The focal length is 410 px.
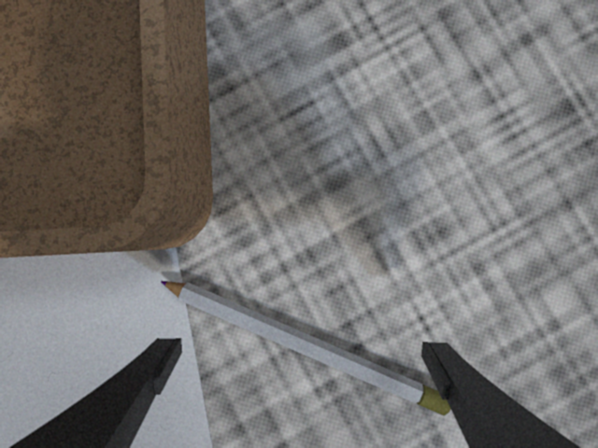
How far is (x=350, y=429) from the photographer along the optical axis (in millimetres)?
172

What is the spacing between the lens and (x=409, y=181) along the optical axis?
0.582 ft

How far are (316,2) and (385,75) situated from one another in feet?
0.148

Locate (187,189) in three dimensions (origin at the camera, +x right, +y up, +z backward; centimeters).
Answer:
(-3.8, 1.2, -14.0)

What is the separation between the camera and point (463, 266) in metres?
0.175

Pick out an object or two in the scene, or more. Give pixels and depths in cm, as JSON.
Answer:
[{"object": "pencil", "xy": [309, 346], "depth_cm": 16.6}]

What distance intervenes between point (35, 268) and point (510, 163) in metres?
0.210

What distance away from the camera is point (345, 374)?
0.174m

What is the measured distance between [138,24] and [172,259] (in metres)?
0.104

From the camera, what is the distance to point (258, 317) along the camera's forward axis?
0.168 m

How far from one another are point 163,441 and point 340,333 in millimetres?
88

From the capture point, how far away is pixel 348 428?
0.172 meters

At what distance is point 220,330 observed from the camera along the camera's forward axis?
0.176 m

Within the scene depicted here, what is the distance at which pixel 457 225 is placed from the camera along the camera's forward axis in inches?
6.92

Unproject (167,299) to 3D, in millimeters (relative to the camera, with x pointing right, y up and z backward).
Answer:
(-56, -32, -176)
